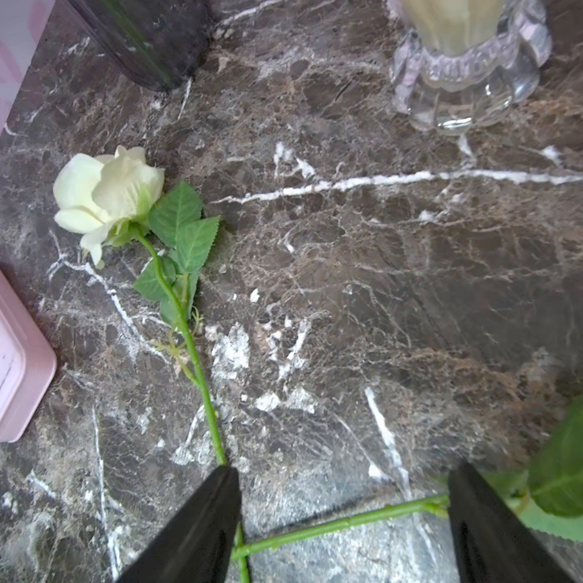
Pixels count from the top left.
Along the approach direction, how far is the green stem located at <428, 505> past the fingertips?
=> 46 mm
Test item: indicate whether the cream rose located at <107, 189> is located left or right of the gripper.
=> Left
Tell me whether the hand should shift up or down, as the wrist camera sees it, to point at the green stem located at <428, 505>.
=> Down
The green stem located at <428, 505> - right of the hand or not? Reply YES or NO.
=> YES
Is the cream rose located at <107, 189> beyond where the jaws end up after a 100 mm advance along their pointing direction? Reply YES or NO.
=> YES
